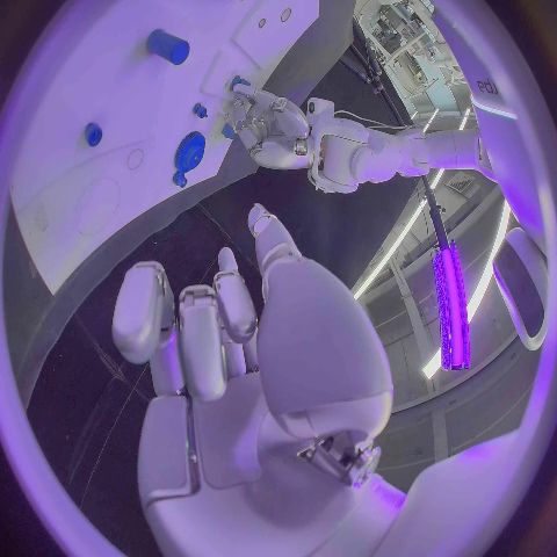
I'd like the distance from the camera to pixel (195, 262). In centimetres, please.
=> 83.0 centimetres.
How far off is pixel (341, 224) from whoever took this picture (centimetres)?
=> 111.1 centimetres.
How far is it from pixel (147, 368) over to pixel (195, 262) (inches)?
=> 20.2 inches.
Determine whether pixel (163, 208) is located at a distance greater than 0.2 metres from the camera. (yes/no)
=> Yes.
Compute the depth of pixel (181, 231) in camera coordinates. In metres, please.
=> 0.769 metres.
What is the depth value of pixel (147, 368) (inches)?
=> 20.3 inches.
